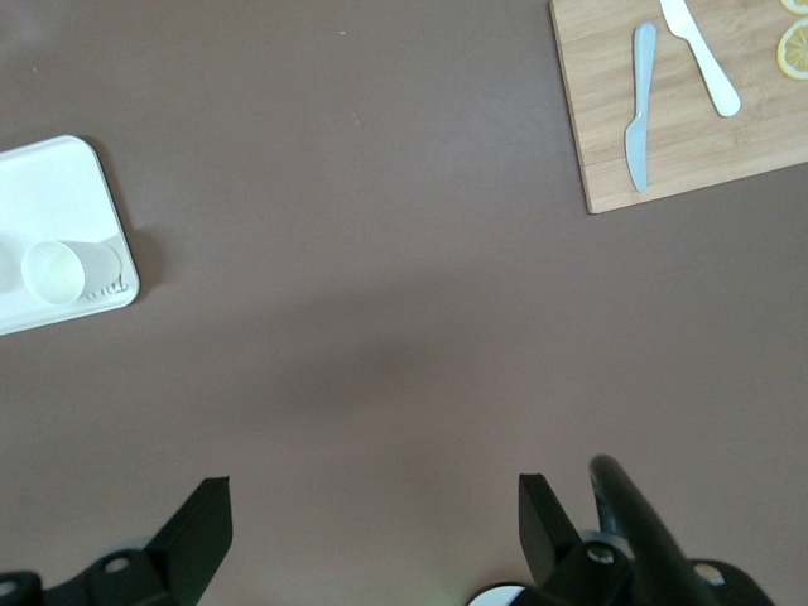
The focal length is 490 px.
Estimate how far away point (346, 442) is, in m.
0.654
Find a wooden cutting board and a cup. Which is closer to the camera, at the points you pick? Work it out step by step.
Wooden cutting board: pixel (700, 148), depth ≈ 53.4 cm
Cup: pixel (63, 272), depth ≈ 59.9 cm
Comparison: 53.4 < 59.9
Closer: wooden cutting board
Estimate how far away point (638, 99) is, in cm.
52.6
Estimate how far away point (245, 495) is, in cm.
68.5
